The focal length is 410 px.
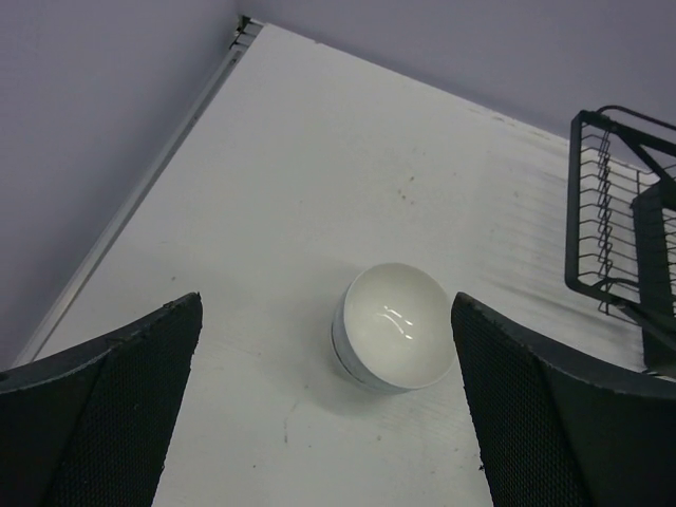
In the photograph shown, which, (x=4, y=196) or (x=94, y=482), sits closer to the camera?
(x=94, y=482)

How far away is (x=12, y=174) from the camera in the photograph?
0.375 metres

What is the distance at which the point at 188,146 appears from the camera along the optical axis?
54.9cm

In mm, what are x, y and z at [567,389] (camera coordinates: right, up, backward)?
(40, -24, -74)

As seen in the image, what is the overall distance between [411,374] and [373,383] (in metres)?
0.038

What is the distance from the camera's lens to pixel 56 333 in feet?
1.368

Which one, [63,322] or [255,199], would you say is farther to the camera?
[255,199]

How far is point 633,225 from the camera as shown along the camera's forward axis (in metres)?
0.621

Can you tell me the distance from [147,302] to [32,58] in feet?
0.810

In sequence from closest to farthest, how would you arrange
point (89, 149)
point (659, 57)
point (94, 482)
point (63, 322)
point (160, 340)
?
point (94, 482)
point (160, 340)
point (63, 322)
point (89, 149)
point (659, 57)

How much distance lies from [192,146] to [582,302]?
1.850 ft

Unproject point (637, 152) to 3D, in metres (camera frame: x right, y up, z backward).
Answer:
(0.403, 0.144, -0.560)

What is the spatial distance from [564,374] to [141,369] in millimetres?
94

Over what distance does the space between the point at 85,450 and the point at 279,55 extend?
0.682m

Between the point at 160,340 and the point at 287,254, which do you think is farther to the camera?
the point at 287,254

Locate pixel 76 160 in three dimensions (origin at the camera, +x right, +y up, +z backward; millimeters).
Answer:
(-295, 106, -448)

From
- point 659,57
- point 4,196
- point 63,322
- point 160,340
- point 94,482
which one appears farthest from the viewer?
point 659,57

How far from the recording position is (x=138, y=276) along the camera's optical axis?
0.457 metres

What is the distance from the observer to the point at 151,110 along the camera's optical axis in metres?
0.547

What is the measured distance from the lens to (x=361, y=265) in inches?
20.19

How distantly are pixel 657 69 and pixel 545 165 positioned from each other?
0.190 metres

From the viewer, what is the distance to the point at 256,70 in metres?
0.632

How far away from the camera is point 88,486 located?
80 millimetres
